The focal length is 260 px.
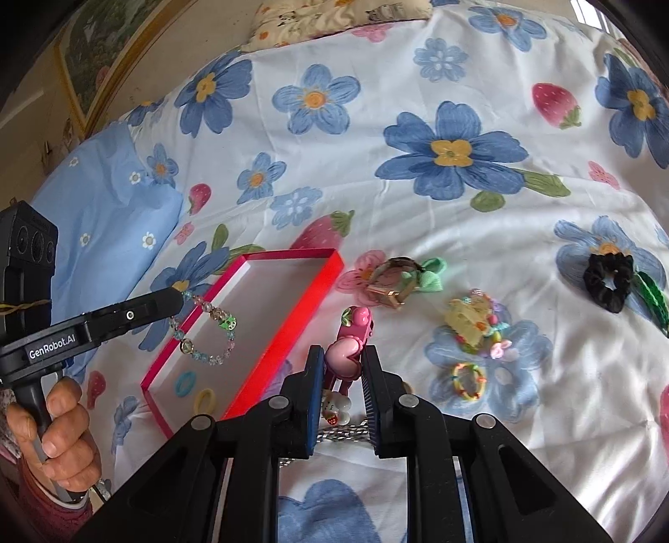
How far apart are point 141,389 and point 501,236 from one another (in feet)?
1.697

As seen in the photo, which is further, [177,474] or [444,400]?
[444,400]

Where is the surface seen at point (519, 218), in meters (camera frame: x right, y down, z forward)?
(0.223, -0.084, 0.254)

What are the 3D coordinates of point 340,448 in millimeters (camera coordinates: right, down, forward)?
(1, 122, 167)

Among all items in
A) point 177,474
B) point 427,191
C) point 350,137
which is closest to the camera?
point 177,474

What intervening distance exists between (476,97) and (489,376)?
0.494 meters

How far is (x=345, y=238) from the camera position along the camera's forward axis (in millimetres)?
354

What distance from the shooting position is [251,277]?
40.2 cm

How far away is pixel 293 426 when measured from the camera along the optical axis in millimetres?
74

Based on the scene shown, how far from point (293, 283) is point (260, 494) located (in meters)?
0.302

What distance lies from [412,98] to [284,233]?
36.9cm

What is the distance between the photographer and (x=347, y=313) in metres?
0.135

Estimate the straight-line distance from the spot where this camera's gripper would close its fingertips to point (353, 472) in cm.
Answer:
9.8

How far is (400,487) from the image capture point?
5.08 inches

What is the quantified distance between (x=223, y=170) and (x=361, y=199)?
0.416 metres

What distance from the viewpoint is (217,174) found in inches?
23.34

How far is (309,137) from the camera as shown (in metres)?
0.478

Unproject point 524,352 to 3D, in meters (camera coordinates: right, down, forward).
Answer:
(0.150, 0.054, 0.165)

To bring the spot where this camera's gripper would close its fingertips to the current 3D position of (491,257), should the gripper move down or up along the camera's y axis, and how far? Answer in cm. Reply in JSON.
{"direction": "up", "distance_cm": 6.7}

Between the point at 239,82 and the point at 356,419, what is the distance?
0.655 metres

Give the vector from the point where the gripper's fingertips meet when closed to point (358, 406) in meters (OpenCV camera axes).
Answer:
(0.014, 0.059, 0.061)

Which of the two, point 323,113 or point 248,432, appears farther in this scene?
point 323,113

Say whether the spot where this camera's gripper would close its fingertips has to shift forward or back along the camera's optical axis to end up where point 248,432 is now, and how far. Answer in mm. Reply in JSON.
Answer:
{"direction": "back", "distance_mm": 65}

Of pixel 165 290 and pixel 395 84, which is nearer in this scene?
pixel 165 290

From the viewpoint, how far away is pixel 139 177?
65.4 cm

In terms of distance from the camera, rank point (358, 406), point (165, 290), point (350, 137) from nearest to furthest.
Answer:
point (165, 290)
point (358, 406)
point (350, 137)

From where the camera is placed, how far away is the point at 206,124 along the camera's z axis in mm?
493
